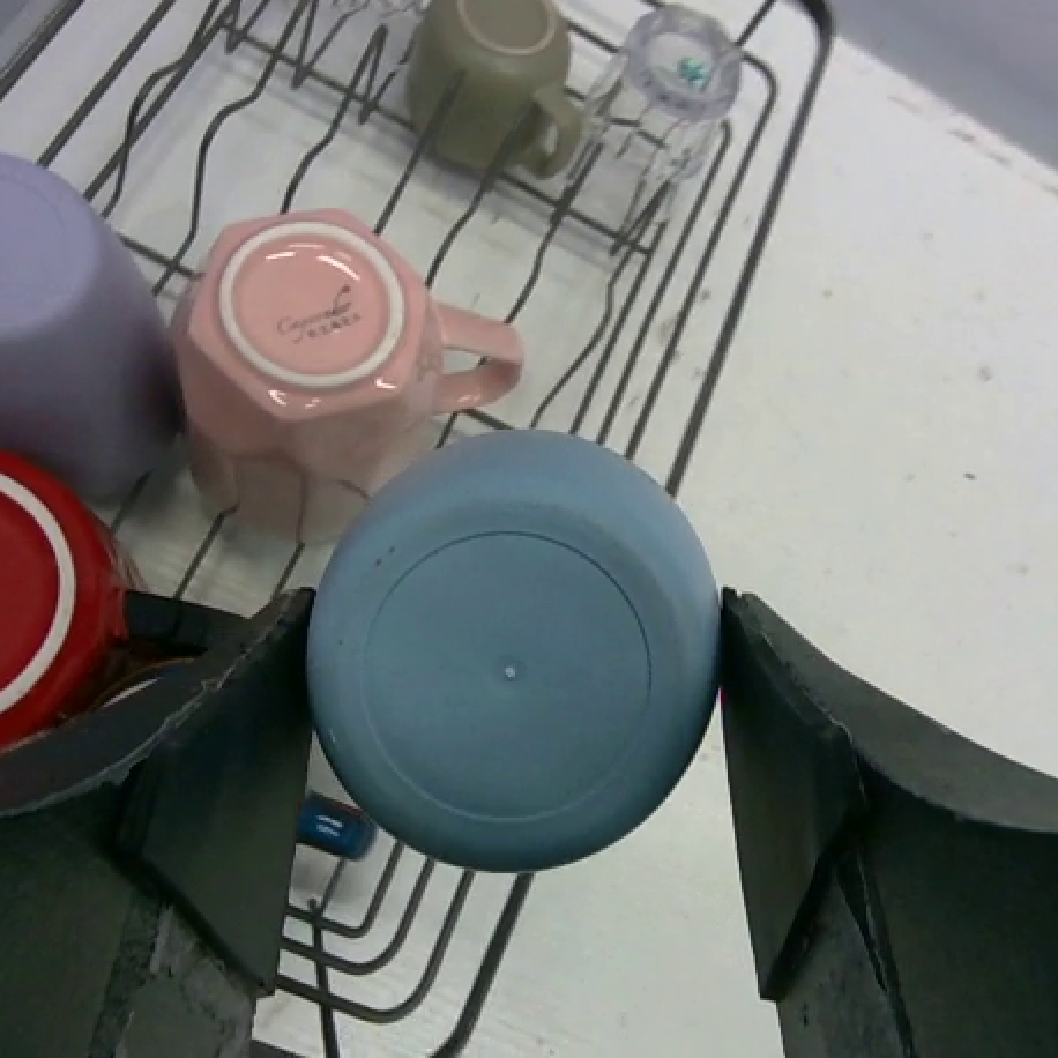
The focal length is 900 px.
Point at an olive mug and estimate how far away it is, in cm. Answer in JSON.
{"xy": [486, 54], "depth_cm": 34.3}
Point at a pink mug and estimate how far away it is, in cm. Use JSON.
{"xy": [315, 343], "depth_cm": 23.1}
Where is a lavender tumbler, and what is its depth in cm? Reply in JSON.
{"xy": [1, 296], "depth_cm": 21.5}
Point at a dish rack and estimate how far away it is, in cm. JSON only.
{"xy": [751, 250], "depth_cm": 45.0}
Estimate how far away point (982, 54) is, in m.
0.52
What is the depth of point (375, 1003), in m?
0.31
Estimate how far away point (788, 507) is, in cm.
41.7
